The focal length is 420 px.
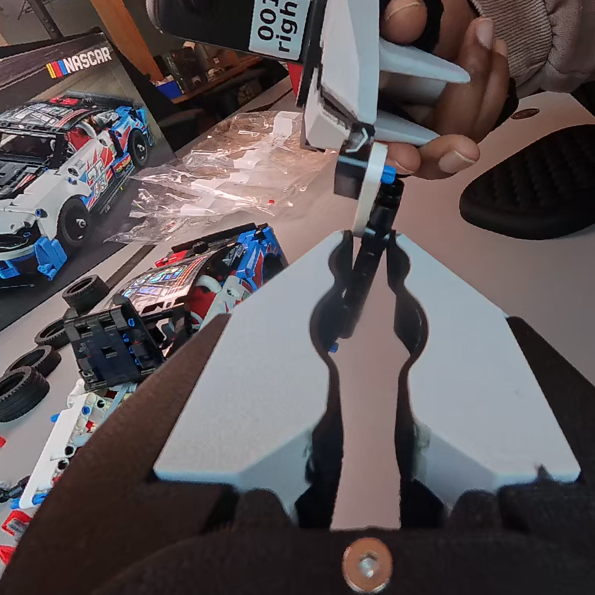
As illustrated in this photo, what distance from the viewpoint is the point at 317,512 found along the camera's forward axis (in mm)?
206

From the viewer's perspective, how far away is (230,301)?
12.58 inches

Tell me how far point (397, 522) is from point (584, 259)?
20.7 cm

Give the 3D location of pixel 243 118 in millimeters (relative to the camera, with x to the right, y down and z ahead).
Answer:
(-86, -306, 728)

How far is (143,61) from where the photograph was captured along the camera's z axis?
3918mm

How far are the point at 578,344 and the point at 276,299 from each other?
19.4 centimetres

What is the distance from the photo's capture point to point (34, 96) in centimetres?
59.1

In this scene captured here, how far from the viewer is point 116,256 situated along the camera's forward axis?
659 millimetres

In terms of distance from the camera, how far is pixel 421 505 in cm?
18.6

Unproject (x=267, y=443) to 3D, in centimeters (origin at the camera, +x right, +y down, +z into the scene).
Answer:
(-0.4, 2.3, 7.1)

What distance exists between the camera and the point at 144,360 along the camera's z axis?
0.273 m

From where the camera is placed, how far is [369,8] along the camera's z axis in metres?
0.139

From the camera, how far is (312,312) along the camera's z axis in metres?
0.097

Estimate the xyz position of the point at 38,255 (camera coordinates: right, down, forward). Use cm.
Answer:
(-32.3, -5.7, 60.5)
